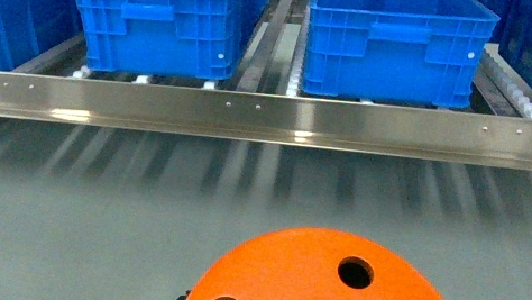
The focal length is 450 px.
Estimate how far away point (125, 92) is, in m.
0.87
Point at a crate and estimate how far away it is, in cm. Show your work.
Location: (395, 37)
Endpoints: (308, 29), (483, 46)
Span in the image = sqrt((483 - 308)**2 + (46 - 29)**2) = 176 px
Real span ~ 29.9 cm
Depth = focal length * real span / span in the image = 450 * 29.9 / 176 = 76.4 cm
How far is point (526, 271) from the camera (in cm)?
98.5
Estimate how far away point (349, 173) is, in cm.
122.8
